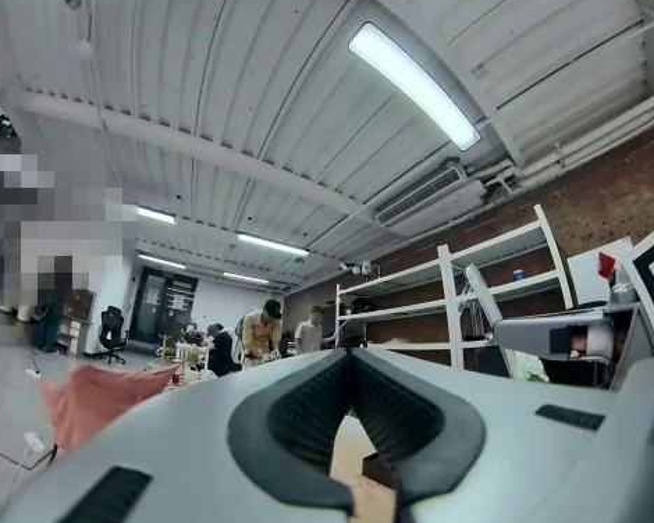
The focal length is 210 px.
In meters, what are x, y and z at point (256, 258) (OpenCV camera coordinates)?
(-1.680, -0.072, 4.923)

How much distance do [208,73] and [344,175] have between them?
1761 mm

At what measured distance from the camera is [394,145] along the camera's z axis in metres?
1.91

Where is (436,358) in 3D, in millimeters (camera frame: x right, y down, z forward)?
(1377, 1271, 2369)

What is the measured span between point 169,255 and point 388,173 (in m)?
5.24

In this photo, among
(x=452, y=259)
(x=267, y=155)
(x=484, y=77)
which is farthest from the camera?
(x=267, y=155)

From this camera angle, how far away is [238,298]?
513.3cm

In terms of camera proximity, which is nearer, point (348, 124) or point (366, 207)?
point (348, 124)

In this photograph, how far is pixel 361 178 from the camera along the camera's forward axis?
2432mm

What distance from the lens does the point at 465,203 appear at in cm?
214.6

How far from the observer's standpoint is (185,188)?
2682 mm

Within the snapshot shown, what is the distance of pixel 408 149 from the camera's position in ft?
6.33

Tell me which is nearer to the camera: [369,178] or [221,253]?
[369,178]

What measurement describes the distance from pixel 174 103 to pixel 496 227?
12.225 feet

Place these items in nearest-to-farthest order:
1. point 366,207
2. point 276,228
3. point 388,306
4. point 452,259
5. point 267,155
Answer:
1. point 452,259
2. point 267,155
3. point 366,207
4. point 388,306
5. point 276,228

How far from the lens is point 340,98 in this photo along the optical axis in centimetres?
148.6

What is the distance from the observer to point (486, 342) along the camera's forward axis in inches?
53.91

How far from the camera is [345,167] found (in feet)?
7.45

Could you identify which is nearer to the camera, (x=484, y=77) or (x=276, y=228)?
(x=484, y=77)

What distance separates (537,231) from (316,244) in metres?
3.28

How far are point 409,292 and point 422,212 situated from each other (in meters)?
1.26

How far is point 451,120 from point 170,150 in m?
2.92

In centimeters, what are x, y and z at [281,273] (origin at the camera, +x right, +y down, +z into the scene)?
(-117.7, 31.3, 542.5)
